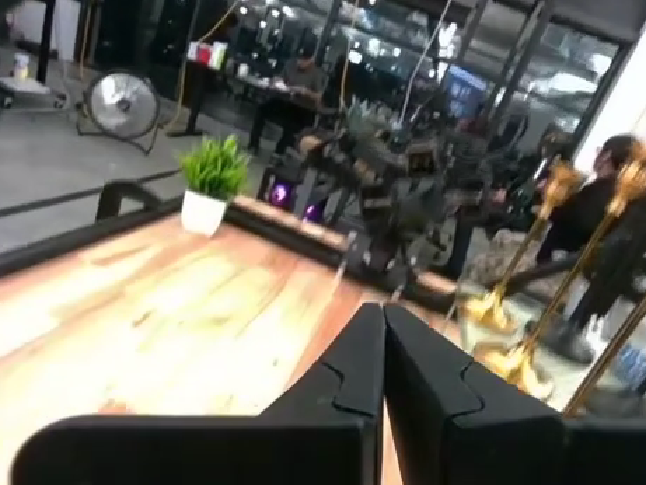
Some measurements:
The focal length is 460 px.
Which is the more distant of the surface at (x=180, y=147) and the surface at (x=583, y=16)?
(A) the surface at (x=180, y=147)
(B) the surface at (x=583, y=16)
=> A
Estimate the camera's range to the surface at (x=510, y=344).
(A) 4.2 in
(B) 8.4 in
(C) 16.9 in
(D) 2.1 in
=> C
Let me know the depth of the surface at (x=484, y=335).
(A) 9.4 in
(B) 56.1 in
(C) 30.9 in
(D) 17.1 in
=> D
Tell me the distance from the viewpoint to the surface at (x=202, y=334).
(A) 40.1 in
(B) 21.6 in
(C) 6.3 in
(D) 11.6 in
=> B
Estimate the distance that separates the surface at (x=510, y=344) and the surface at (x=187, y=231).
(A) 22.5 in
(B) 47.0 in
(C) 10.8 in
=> A
